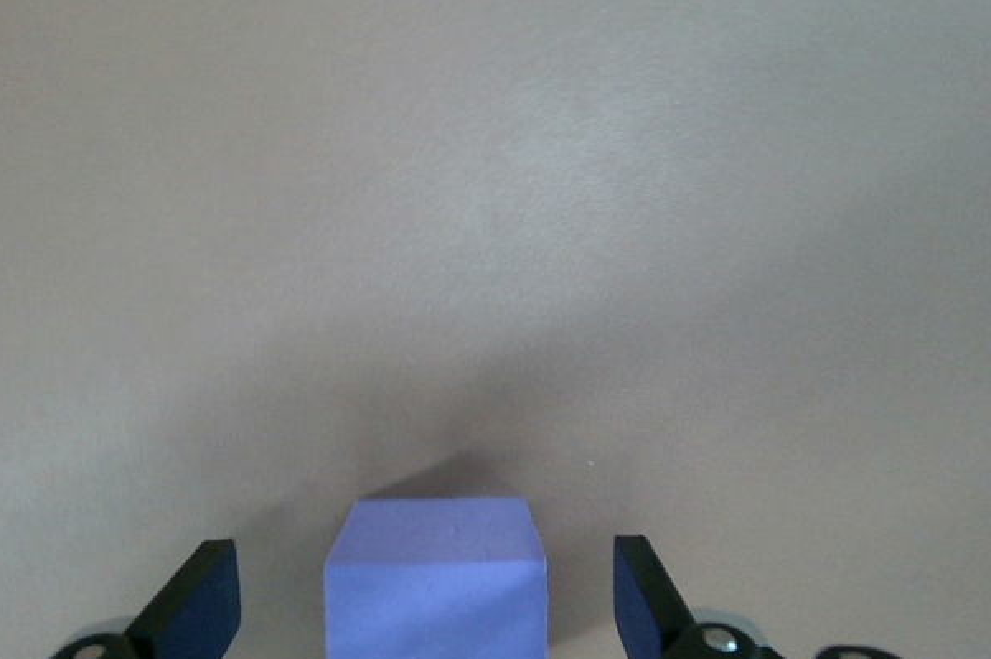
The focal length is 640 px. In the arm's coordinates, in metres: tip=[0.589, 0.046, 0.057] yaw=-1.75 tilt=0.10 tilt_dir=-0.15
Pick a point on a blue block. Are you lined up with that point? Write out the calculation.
Blue block: pixel (437, 598)
Spot straight below the gripper: (437, 483)
Gap right in the picture: about 0.003 m
Gap up in the picture: about -0.016 m
Picture right, in the arm's axes = (cos(yaw), sin(yaw)) = (cos(-1.75), sin(-1.75)) = (-0.178, -0.984)
Picture up, in the arm's axes = (-sin(yaw), cos(yaw)) = (0.984, -0.178)
Move = gap right * picture right + gap up * picture up = 0.003 * (-0.178, -0.984) + (-0.016) * (0.984, -0.178) = (-0.016, 0.000) m
New position = tip + move = (0.589, 0.046) + (-0.016, 0.000) = (0.573, 0.046) m
Length of the move = sqrt((-0.016)^2 + 0.000^2) = 0.016 m
Lined up (within 0.02 m)? 0.016 < 0.02, so yes
